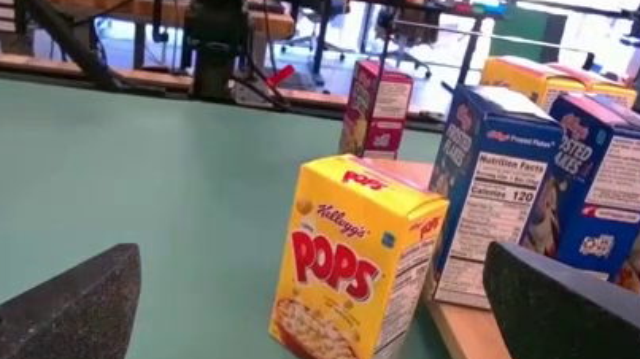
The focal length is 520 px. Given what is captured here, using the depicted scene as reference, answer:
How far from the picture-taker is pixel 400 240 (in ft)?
0.855

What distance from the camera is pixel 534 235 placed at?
0.354 meters

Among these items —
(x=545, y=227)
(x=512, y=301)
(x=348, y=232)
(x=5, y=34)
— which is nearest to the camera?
(x=512, y=301)

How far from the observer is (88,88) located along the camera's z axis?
2.235 feet

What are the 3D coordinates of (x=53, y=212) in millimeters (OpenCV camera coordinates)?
(-220, 27, 412)

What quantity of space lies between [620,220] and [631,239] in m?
0.017

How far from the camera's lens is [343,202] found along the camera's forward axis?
279mm

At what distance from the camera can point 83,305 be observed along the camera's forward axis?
7.9 cm

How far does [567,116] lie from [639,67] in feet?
13.025

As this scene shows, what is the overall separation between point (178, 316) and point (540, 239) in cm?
24.3

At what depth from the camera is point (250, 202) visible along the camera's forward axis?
49.9 centimetres

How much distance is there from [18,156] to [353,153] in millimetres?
349

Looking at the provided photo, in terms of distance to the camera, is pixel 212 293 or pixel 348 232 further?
pixel 212 293

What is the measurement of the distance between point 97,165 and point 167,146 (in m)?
0.090

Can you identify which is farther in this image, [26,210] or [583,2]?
[583,2]

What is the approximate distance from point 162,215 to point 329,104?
399mm

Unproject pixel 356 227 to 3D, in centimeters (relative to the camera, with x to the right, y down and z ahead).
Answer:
(1.9, 2.5, 27.6)

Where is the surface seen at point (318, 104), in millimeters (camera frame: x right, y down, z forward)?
(-4, -112, 782)

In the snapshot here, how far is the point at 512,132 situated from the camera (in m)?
0.283

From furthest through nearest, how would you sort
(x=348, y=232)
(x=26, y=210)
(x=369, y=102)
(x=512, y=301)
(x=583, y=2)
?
1. (x=583, y=2)
2. (x=369, y=102)
3. (x=26, y=210)
4. (x=348, y=232)
5. (x=512, y=301)

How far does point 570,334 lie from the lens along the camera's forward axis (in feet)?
0.277

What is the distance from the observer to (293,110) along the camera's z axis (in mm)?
763

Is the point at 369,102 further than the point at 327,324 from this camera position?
Yes
